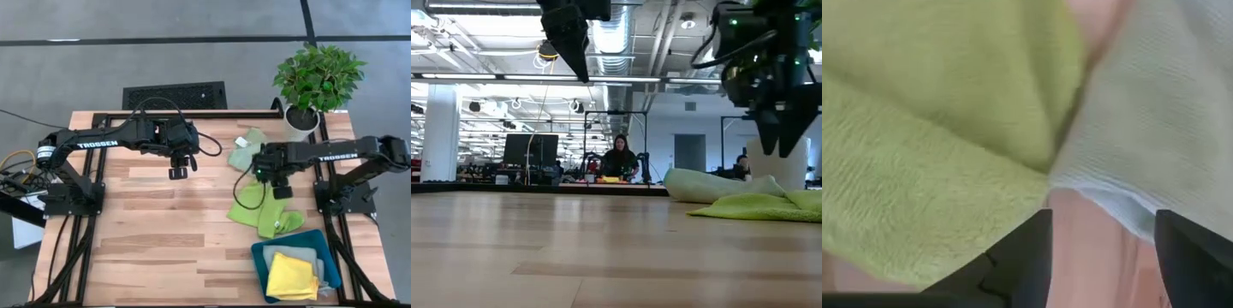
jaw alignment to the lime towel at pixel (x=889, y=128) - left by 9.0cm / up by 1.7cm
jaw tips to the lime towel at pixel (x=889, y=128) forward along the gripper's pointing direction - 5.0cm
